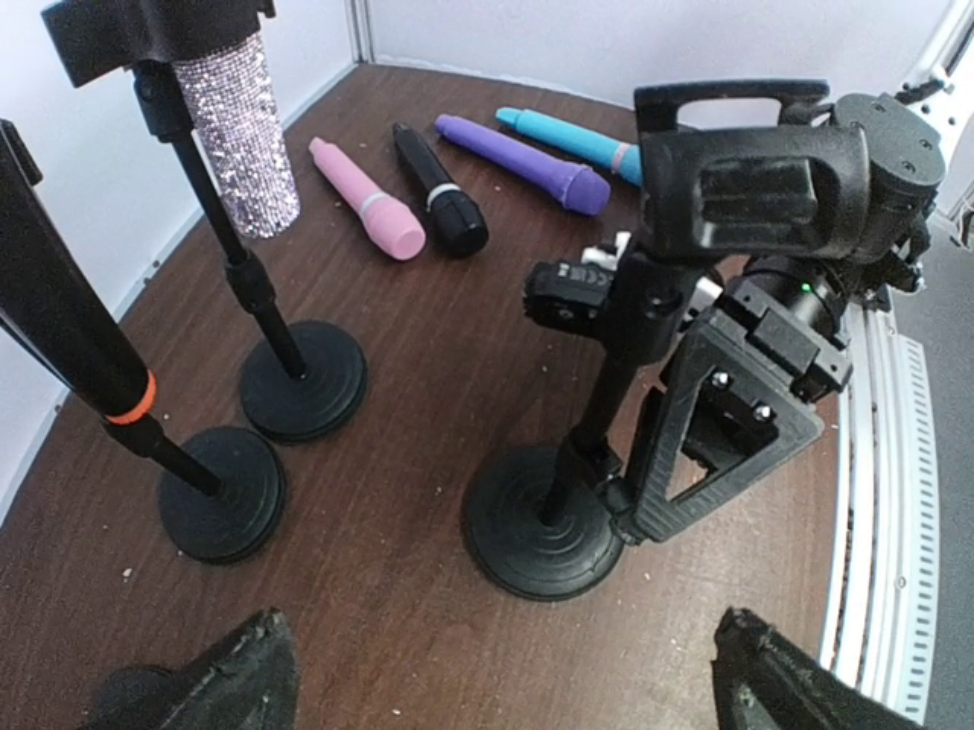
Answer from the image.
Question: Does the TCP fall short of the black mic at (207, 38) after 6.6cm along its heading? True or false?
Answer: True

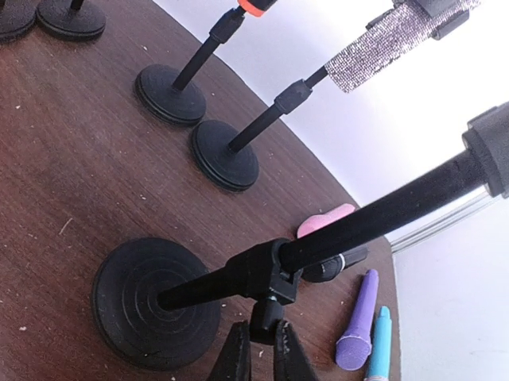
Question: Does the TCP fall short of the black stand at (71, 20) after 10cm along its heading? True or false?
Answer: True

